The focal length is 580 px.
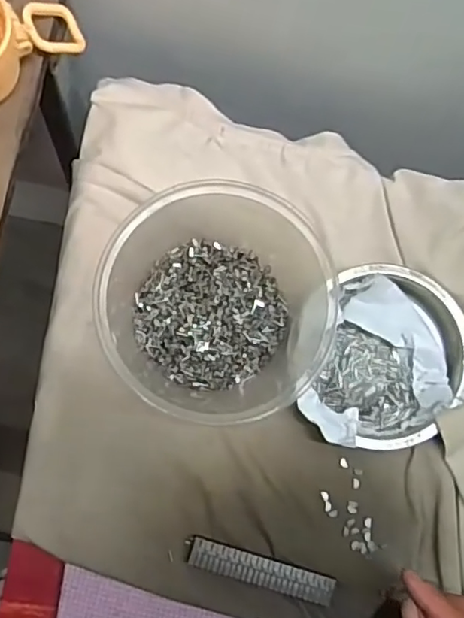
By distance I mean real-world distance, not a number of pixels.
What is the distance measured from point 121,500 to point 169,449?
0.048m

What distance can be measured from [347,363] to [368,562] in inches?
5.46

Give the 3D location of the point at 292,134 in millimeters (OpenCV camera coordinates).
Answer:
(46, -135, 470)

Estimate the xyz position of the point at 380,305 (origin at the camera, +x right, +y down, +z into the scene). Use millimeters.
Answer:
(104, -2, 417)

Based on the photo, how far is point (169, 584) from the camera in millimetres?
379

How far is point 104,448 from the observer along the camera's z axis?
0.384m

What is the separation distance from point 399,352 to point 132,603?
0.255 meters

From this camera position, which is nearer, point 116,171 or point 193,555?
point 193,555

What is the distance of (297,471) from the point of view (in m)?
0.400

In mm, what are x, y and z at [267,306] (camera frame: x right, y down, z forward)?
(24, -1, 399)

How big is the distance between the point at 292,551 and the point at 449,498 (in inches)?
4.42

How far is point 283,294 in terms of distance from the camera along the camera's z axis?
40.6 cm

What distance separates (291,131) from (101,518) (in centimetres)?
32.3

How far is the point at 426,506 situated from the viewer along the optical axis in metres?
0.401

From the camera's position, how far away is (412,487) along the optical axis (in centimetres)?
40.5

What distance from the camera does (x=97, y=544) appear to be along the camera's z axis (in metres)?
0.377

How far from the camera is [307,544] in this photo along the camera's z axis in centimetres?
39.1

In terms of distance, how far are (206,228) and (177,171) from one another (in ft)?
0.175

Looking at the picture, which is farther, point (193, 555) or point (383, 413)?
point (383, 413)

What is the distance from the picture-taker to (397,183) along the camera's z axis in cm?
44.8
